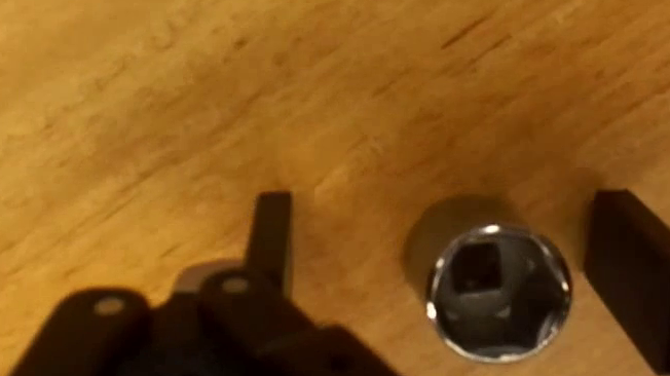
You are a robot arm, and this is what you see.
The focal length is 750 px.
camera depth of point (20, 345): 0.161 m
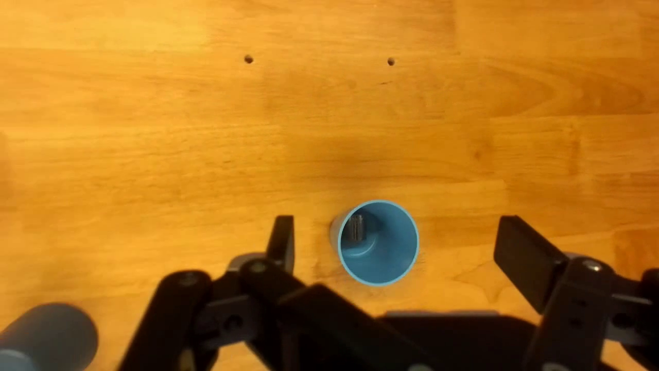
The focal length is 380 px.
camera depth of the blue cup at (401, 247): 0.359 m
